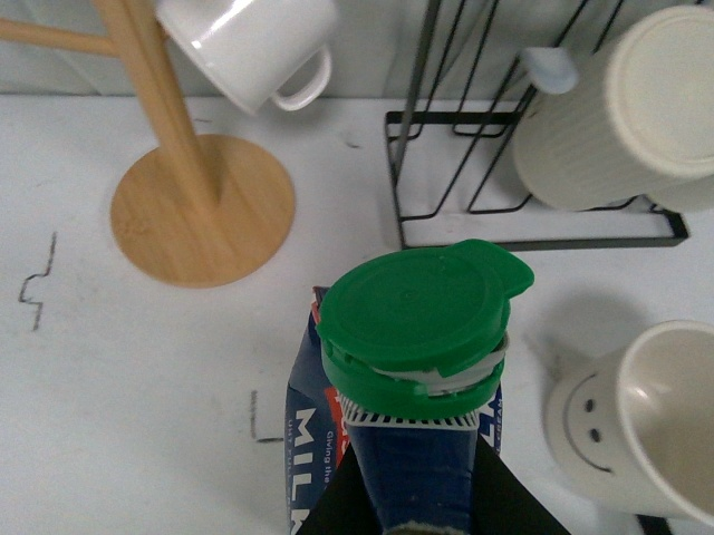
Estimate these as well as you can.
pixel [229, 395] depth from viewpoint (centimetres): 27.2
pixel [479, 203] distance to camera (centimetres): 34.6
closest between pixel [597, 389] and pixel [664, 245]: pixel [597, 389]
dist pixel [70, 203] to pixel [597, 389] (centimetres): 36.4
range to pixel [70, 203] (centimetres): 32.4
pixel [20, 255] observed depth (centimetres): 30.3
point-to-point distance pixel [664, 245]–pixel [479, 203] (centimetres): 15.1
